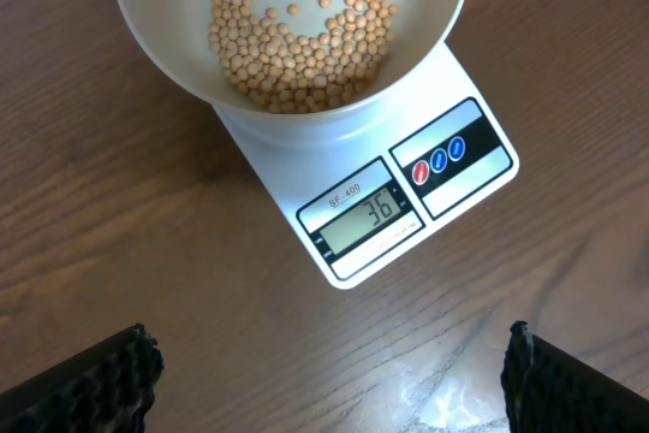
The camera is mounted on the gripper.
**Euclidean distance, fingertips → the display (cm)?**
16.5 centimetres

